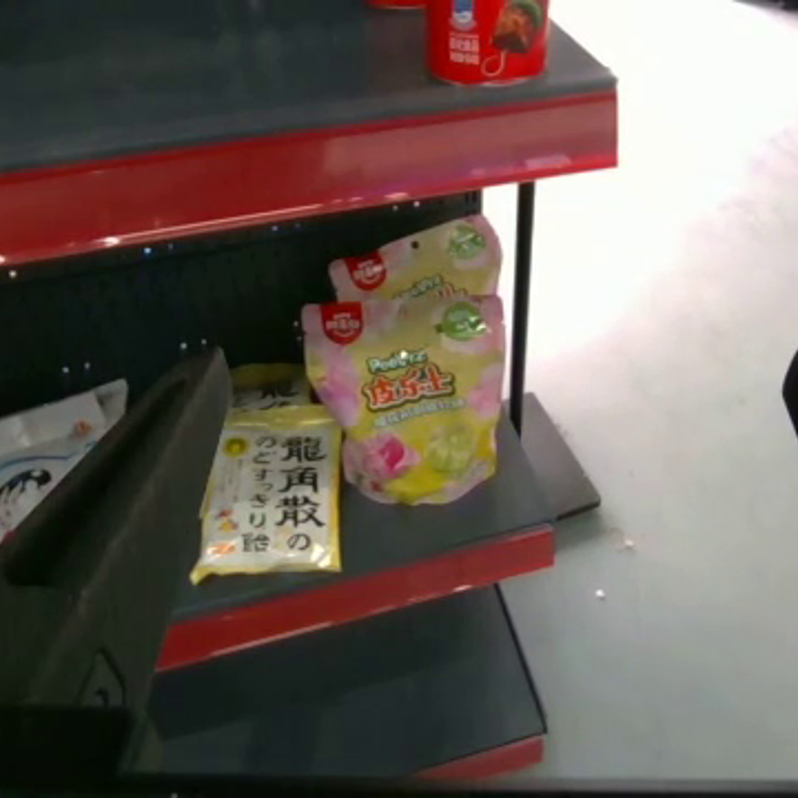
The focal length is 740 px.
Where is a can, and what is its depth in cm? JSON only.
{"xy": [490, 54], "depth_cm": 36.8}
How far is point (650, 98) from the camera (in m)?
2.495
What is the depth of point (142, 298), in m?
0.749
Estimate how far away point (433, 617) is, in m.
1.072
